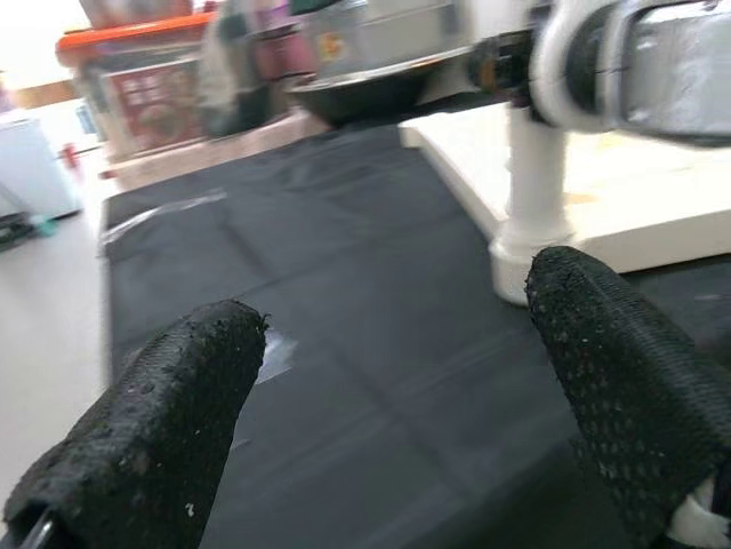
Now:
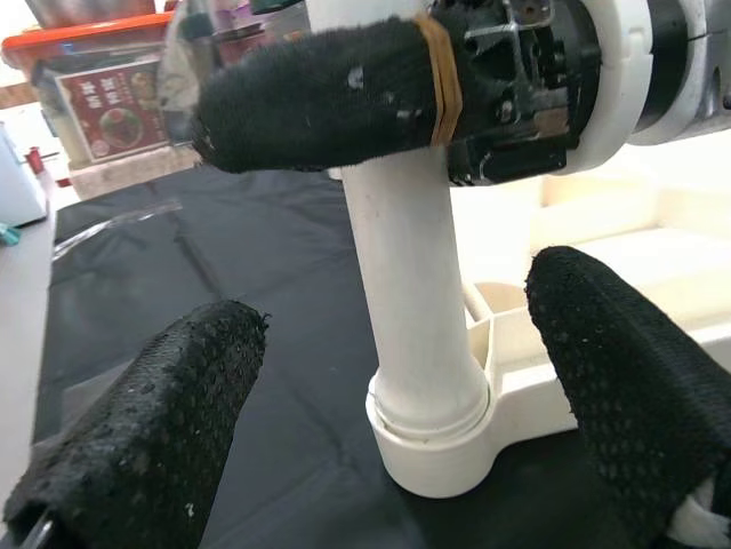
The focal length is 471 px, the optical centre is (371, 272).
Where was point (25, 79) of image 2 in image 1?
[71, 77]
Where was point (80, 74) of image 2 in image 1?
[124, 73]
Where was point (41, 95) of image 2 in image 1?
[87, 92]
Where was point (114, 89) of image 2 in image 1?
[155, 87]
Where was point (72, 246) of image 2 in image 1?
[124, 230]
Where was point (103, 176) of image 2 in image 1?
[144, 169]
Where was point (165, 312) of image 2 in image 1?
[215, 289]
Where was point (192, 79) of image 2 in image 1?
[228, 78]
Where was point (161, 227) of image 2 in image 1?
[205, 214]
